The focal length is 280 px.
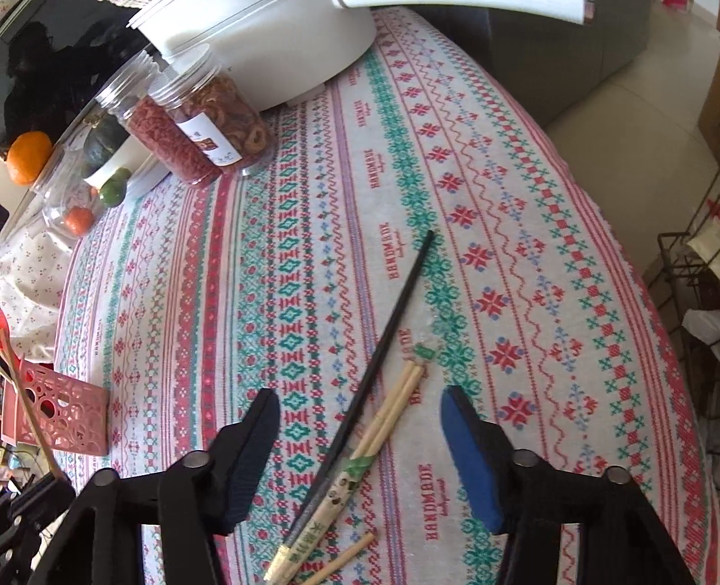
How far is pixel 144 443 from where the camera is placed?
0.665 ft

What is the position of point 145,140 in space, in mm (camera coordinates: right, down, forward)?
(-189, -141, 217)

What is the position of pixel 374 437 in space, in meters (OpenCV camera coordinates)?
(0.006, 0.067, 0.155)

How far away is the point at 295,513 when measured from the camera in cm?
15.4

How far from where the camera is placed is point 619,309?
0.443ft

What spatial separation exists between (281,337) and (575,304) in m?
0.170

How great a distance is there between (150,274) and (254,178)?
0.443ft

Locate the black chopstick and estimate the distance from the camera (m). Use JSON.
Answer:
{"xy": [386, 333], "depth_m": 0.174}

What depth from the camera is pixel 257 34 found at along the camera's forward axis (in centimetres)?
19.7

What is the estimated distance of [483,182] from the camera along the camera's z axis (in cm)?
19.2

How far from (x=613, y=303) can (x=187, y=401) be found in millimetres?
274

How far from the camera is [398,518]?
0.137m

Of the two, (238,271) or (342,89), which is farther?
(342,89)

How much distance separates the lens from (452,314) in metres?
0.169

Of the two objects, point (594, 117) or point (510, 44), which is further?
point (594, 117)

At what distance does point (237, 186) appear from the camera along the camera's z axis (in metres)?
0.268

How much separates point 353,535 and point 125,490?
0.120 metres

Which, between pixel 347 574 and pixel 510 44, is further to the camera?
pixel 510 44
